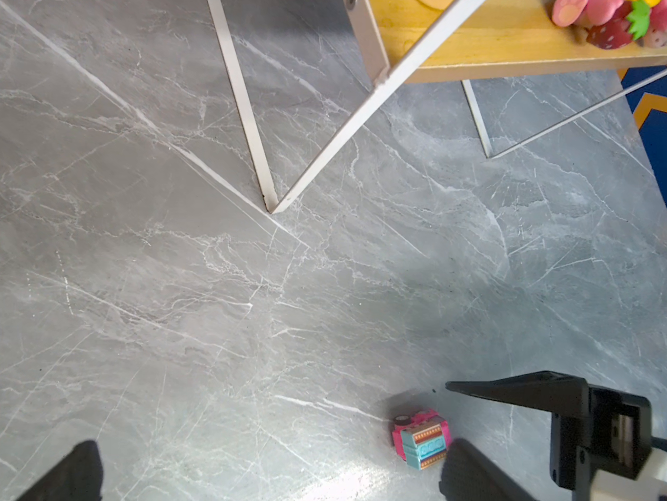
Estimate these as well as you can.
[request] Give me the depth of point <407, 148>. Answer in centimeters. Round it. Digits only.
[reply] 38
[request] Of point <395, 237> and point <29, 115>, which lies nearer to the camera?
[reply] point <29, 115>
[request] How far is point <254, 259> from point <330, 314>? Answer in centimeters. Round it. Digits only.
[reply] 8
[request] Can you estimate how far point <407, 148> is from point <29, 115>? Answer in centimeters. Round it. Digits only.
[reply] 33
[request] How distant is point <23, 37> from point <395, 237>? Answer in centimeters. Round it. Digits only.
[reply] 33
[request] how about point <333, 271>, is it farther than 43 cm from the camera
Write 1 for yes and 0 for no.
[reply] 0
[request] How far into the scene is point <254, 259>, counting from the camera? Answer in centimeters. Round it. Digits only.
[reply] 27
[request] Please report the distance between the lens and point <23, 37>. Answer in centimeters. Round it. Digits only.
[reply] 22
